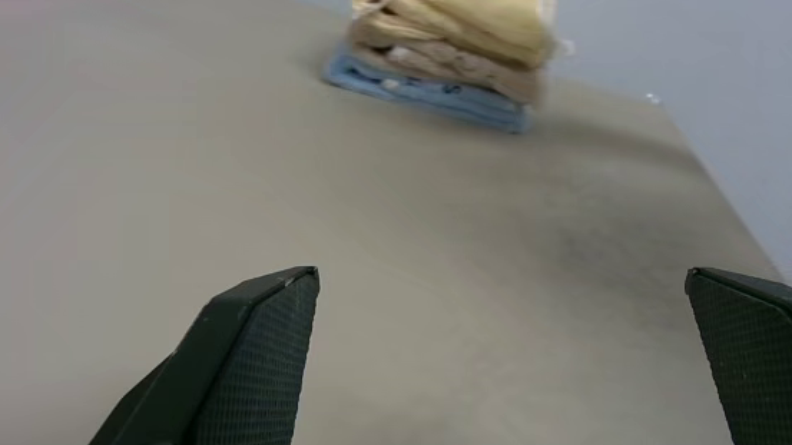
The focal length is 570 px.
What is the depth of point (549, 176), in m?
0.382
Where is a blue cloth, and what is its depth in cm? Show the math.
Pixel: (483, 108)
Endpoints: (329, 63), (529, 123)
Size in the image = √((529 − 329)² + (123 − 63)²) = 209 px
Actual size ≈ 16.0 cm
Distance from the camera = focal length × actual size ÷ size in the image = 570 × 16.0 ÷ 209 = 43.6 cm
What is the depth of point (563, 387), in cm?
20.4
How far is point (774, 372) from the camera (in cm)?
7.6
